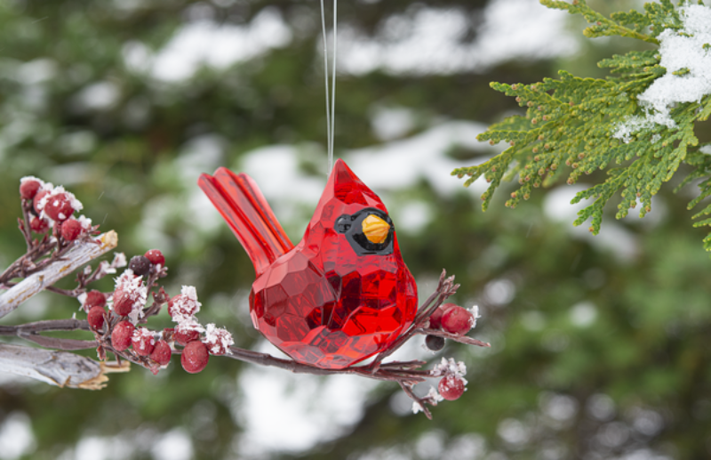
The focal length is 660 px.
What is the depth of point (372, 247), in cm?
21.3
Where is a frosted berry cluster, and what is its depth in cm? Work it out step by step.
Position in the image: (135, 313)
Edge pixels: (89, 292), (229, 352)
Size in the image = √((229 − 89)² + (352 − 292)²) = 152 px
Actual size ≈ 4.5 cm
Depth = focal length × actual size / size in the image = 660 × 4.5 / 152 = 19.5 cm
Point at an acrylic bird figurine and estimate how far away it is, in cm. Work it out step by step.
Position in the image: (321, 270)
Edge pixels: (225, 169), (390, 343)
Size in the image = √((390 − 225)² + (343 − 169)²) = 240 px
Actual size ≈ 7.8 cm
Depth = focal length × actual size / size in the image = 660 × 7.8 / 240 = 21.4 cm
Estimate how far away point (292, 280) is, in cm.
21.3
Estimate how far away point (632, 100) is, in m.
0.207
